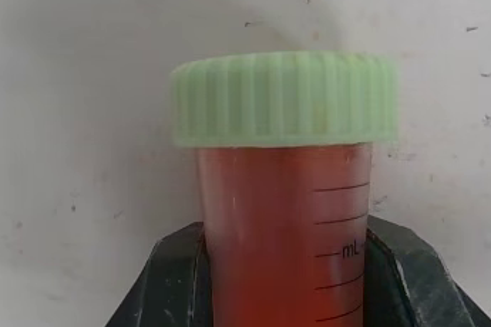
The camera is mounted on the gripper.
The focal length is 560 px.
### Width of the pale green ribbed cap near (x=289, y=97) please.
1.2 cm.

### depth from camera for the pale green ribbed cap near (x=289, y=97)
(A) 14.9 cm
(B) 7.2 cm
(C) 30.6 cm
(B)

